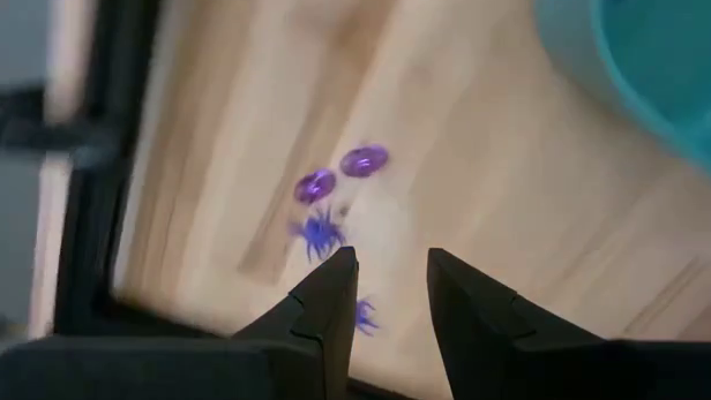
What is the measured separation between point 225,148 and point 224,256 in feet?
0.213

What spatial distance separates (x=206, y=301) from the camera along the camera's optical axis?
228 mm

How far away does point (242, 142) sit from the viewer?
187 millimetres

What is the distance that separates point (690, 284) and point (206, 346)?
0.274 m

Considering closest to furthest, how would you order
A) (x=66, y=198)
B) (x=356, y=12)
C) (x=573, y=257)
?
(x=356, y=12)
(x=66, y=198)
(x=573, y=257)

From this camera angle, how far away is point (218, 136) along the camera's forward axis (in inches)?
7.31

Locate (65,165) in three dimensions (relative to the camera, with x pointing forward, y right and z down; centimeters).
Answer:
(16.7, -12.9, -1.5)

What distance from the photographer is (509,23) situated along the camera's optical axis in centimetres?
16.0

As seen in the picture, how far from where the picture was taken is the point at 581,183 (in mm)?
189

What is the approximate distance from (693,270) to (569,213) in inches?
3.37

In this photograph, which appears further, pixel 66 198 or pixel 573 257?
pixel 573 257

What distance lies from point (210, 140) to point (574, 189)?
187 millimetres

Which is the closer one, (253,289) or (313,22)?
(313,22)

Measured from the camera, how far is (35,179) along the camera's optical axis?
0.615 feet

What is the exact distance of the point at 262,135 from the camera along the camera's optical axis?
18.5 centimetres

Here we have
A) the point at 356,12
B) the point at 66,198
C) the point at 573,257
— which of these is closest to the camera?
the point at 356,12

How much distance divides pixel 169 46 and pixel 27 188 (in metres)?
0.106

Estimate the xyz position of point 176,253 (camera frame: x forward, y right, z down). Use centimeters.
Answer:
(21.4, -10.2, 3.0)

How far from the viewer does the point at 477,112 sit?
17.6cm

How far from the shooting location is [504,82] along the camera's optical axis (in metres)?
0.170

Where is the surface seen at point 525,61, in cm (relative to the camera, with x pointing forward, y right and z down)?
(16.6, 7.6, -6.2)

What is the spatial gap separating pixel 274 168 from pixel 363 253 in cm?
6.7

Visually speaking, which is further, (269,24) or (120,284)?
(120,284)
